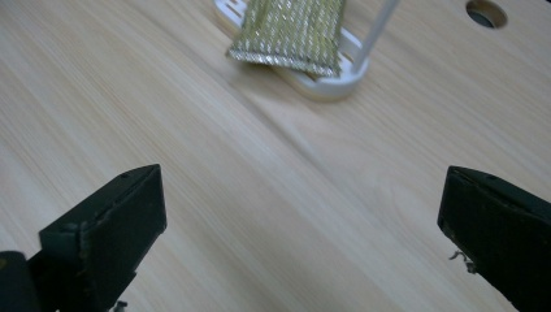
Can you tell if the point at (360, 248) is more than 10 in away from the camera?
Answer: no
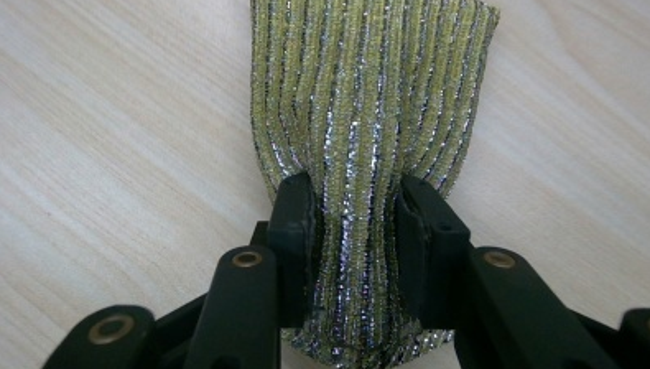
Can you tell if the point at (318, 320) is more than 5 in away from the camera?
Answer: no
